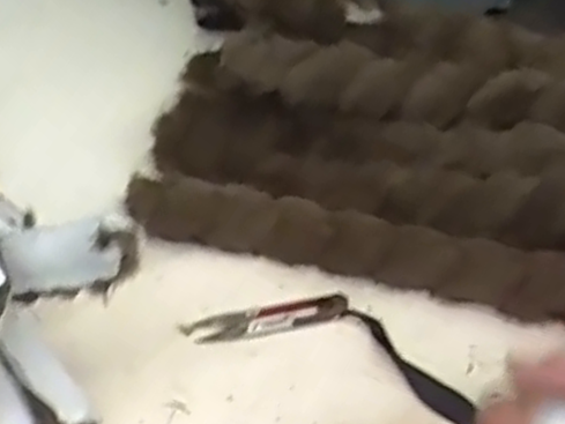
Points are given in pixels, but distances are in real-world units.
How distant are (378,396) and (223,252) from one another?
6.38 inches

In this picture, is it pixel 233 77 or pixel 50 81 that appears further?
pixel 50 81

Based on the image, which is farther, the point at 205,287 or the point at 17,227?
the point at 205,287

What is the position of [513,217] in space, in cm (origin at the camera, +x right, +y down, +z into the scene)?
(14.7, 0.4, 58.8)

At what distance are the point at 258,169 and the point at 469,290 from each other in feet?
0.622

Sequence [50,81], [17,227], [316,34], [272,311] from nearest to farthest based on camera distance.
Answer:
[17,227]
[272,311]
[316,34]
[50,81]

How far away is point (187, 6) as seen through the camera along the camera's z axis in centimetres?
90.6

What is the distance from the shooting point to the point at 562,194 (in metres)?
0.574

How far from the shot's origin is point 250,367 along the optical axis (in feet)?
1.870

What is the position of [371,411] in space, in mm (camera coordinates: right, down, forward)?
(53, 118, 538)

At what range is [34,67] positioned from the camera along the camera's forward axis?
97.5 centimetres

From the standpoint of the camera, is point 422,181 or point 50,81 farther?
point 50,81

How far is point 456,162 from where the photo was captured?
2.078ft

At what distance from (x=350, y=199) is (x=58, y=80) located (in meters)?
0.449

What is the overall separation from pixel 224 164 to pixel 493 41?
8.49 inches

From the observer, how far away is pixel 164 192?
0.652m

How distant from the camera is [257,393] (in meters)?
0.556

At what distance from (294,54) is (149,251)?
0.175m

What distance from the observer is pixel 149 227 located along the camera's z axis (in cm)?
65.4

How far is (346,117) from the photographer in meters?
0.668

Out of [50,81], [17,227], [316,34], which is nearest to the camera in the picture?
[17,227]

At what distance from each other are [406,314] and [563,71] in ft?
0.646

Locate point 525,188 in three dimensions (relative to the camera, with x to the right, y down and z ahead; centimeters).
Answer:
(15.6, -1.4, 59.5)
